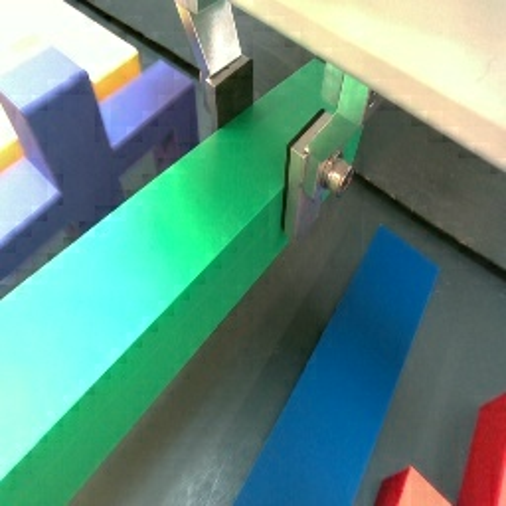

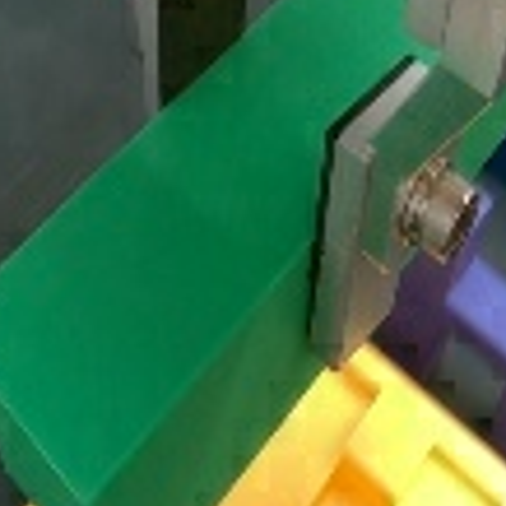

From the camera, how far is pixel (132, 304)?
~11.6 centimetres.
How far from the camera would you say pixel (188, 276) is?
~11.9 centimetres.
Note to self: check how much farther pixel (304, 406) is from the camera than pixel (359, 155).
~27.0 centimetres.
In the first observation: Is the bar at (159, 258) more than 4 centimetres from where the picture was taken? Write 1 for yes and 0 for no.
1
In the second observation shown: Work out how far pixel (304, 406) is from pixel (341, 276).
~26.5 centimetres.
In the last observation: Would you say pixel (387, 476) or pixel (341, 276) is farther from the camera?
Pixel (387, 476).
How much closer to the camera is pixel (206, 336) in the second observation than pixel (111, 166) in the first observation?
4.8 centimetres.
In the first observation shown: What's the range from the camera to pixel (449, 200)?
~22.0 centimetres.
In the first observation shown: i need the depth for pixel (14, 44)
~22.3 centimetres.
